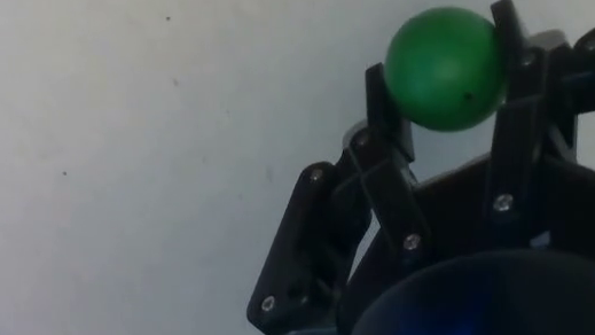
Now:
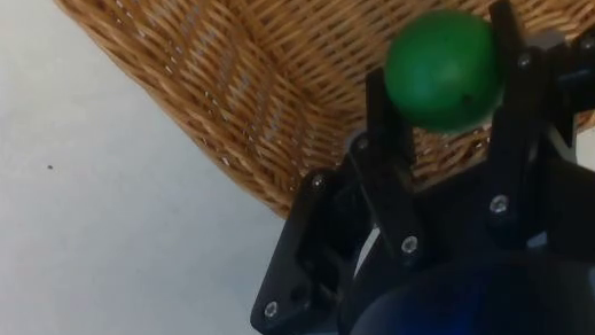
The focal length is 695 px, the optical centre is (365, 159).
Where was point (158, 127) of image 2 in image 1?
out of view
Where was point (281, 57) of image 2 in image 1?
out of view
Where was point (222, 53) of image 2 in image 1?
out of view
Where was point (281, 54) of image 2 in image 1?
out of view
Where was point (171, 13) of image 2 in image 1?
out of view
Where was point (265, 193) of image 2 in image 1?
out of view
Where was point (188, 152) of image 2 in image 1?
out of view
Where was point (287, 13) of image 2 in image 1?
out of view
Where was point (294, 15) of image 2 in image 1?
out of view
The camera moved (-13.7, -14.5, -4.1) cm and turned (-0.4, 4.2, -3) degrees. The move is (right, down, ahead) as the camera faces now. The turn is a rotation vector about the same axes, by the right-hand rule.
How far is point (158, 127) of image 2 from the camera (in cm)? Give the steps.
In image 1: out of view, so can't triangulate
Depth ~ 37.7 cm
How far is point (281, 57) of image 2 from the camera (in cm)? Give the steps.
In image 1: out of view, so can't triangulate
Depth ~ 32.8 cm
